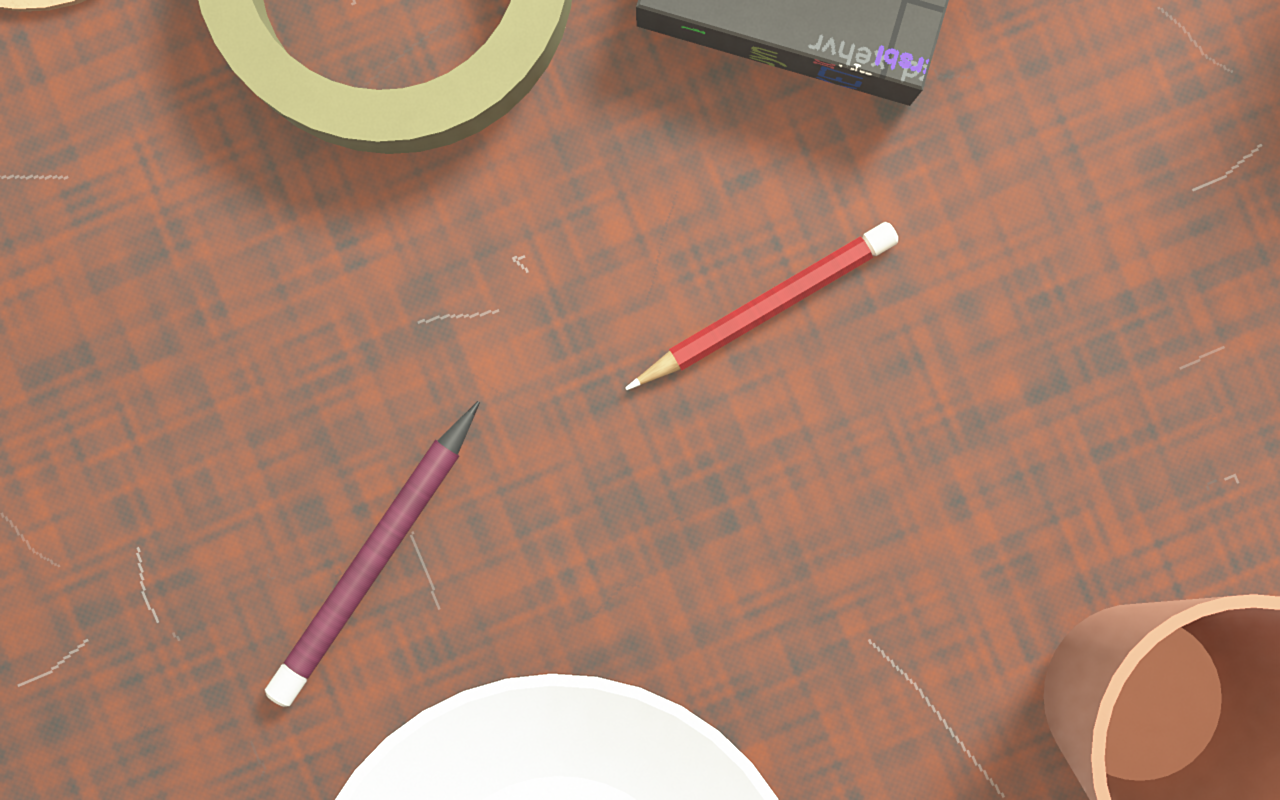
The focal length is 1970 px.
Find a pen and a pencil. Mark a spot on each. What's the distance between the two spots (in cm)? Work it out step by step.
Pen: pixel (369, 562), depth ≈ 55.2 cm
Pencil: pixel (771, 303), depth ≈ 55.5 cm
Gap across the image ≈ 13.5 cm
Depth gap = 55.5 - 55.2 = 0.3 cm
Straight-line distance = sqrt(gap across the image^2 + depth gap^2) = sqrt(13.5^2 + 0.3^2) = 13.5 cm
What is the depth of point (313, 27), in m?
0.563
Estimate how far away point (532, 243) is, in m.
0.562
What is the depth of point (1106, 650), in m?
0.482
